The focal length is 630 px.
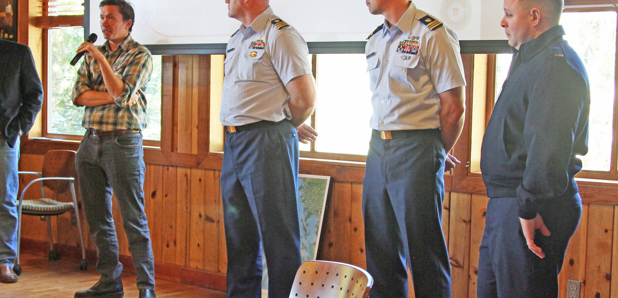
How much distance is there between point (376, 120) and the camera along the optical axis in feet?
8.34

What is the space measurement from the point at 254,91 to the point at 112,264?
4.68 ft

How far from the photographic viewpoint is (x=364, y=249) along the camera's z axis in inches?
136

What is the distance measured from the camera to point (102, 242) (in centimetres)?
349

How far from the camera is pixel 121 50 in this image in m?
3.41

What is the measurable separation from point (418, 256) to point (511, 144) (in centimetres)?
63

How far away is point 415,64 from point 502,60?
3.25 ft

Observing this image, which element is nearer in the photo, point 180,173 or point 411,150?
point 411,150

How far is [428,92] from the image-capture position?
245cm

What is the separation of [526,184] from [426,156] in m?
0.57

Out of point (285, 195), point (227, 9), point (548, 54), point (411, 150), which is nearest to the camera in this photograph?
point (548, 54)

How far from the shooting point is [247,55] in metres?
2.90

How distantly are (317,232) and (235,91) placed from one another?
105cm

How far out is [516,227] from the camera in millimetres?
1963

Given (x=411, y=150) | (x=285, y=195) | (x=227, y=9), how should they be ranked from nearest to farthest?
(x=411, y=150), (x=285, y=195), (x=227, y=9)

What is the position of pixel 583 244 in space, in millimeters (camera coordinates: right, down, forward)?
(1276, 446, 2988)

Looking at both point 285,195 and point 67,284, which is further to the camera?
point 67,284

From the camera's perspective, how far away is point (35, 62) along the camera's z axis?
4664 millimetres

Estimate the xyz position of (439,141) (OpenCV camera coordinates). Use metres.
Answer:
(0.50, -0.03, 2.46)

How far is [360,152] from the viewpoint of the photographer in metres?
3.61

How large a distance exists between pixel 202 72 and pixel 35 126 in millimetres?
1692

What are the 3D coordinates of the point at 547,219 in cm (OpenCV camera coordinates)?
(72, 21, 194)
